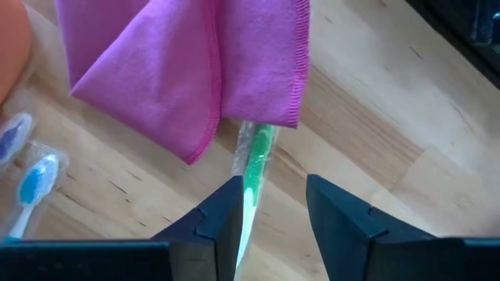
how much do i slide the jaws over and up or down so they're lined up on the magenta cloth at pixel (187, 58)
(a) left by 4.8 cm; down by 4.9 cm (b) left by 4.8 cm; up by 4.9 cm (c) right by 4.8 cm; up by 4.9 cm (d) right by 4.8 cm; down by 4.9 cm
(b)

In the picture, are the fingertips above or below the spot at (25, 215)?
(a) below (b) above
(b)

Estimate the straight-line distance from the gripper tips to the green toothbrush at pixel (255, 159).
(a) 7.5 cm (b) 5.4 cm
(b)

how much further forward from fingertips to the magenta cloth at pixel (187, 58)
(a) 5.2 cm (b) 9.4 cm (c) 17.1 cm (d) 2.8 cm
(a)

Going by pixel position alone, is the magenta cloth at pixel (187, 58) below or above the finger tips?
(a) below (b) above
(b)

